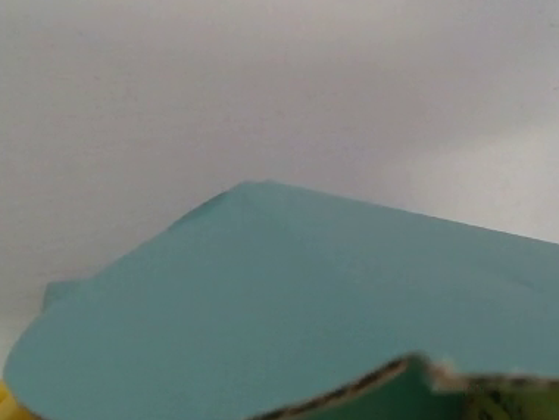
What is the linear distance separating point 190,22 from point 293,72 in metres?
0.04

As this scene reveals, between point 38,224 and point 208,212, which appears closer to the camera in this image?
point 38,224

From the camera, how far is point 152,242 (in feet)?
0.54

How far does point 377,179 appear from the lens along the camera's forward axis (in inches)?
8.60

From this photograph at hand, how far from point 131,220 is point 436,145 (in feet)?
0.43

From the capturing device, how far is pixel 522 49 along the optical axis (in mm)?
275

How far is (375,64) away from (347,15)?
2.2 cm

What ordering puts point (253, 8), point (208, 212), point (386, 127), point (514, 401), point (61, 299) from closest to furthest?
point (514, 401) < point (61, 299) < point (208, 212) < point (253, 8) < point (386, 127)

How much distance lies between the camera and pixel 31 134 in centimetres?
15.5

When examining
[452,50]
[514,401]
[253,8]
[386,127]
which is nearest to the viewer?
[514,401]

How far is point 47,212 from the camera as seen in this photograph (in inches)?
6.11

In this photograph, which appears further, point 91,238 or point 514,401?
point 91,238

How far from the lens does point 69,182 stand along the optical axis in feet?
0.52

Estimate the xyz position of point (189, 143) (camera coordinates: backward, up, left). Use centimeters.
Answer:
(-17.9, 2.1, 2.8)

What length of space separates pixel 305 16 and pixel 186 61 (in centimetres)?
5.3

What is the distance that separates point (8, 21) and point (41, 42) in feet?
0.03

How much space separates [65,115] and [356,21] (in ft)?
0.39

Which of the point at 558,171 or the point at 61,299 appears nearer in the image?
the point at 61,299

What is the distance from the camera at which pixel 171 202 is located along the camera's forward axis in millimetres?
174

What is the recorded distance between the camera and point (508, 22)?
0.888 ft

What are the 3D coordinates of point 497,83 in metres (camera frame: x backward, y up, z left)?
(-0.262, 0.057, -0.099)

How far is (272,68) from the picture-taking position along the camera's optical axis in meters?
0.20

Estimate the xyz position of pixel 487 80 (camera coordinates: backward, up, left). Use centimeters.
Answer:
(-25.9, 5.8, -9.3)
